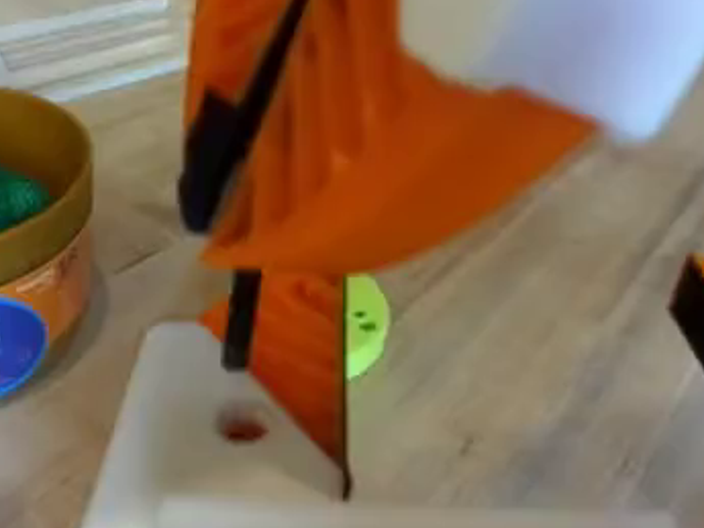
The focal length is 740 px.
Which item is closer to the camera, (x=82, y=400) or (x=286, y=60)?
(x=286, y=60)

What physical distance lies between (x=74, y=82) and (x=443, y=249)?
31.6cm

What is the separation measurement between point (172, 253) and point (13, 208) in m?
0.141

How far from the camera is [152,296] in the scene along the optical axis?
0.409 meters

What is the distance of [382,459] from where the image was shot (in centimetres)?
34.6

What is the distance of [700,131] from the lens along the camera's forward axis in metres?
0.679

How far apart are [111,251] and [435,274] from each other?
19.5 cm

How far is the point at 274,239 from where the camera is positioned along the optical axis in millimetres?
116

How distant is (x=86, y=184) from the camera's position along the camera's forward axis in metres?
0.318

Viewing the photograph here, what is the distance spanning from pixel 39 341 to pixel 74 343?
0.046 meters

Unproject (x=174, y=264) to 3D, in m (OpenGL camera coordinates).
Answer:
(-0.104, 0.000, -0.432)

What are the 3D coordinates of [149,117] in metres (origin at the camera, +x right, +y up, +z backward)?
(-0.155, 0.113, -0.564)

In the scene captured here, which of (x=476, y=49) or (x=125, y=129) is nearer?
(x=476, y=49)

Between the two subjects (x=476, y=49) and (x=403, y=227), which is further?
(x=403, y=227)

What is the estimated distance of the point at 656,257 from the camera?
510mm

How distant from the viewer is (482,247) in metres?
0.489

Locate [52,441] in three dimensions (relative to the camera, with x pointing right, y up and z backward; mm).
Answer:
(-133, -78, -328)

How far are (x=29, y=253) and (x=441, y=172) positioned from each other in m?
0.243

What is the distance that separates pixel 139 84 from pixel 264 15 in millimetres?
508

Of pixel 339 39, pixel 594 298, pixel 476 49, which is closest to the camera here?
pixel 476 49

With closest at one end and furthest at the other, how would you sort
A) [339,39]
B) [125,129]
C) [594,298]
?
[339,39]
[594,298]
[125,129]

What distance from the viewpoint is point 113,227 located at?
45.2cm

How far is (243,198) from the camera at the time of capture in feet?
0.400
